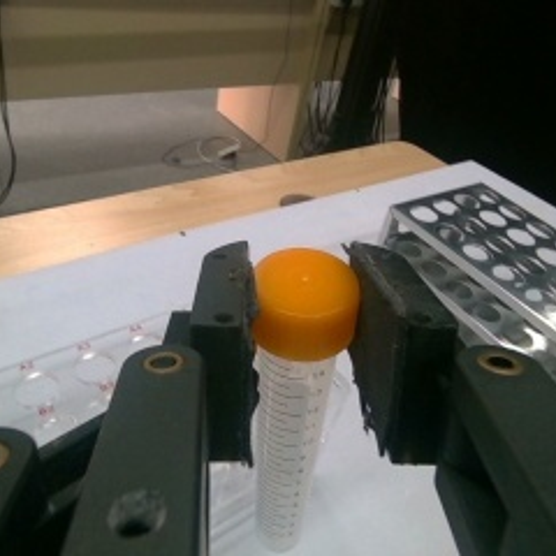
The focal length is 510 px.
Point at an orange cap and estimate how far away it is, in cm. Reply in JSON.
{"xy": [306, 286], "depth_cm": 9.6}
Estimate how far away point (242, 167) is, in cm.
192.0
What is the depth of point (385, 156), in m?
0.627
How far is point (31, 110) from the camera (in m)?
2.107
